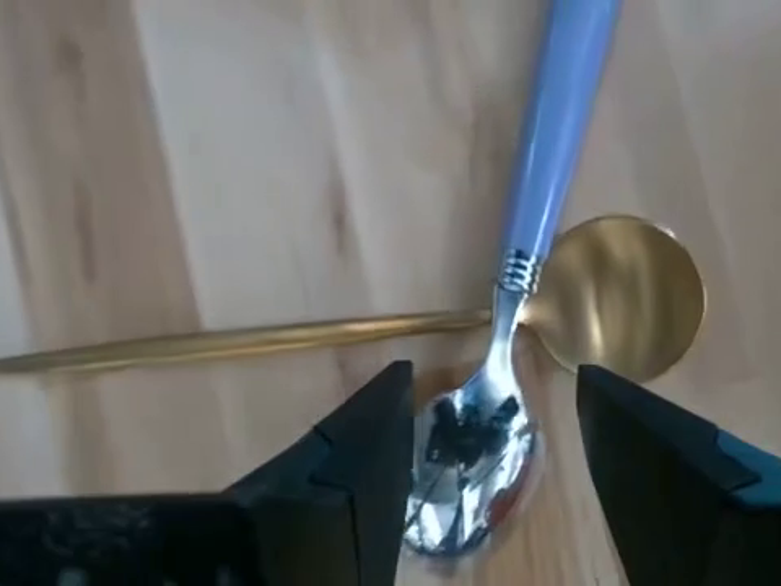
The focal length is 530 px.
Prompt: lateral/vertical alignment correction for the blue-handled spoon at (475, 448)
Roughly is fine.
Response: left 1 centimetre, down 2 centimetres

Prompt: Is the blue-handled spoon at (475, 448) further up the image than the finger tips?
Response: no

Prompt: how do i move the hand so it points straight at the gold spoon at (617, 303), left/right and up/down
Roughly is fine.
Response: right 3 centimetres, up 1 centimetre

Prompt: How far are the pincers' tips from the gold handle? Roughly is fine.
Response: roughly 7 centimetres

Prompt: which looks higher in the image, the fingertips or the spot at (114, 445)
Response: the fingertips

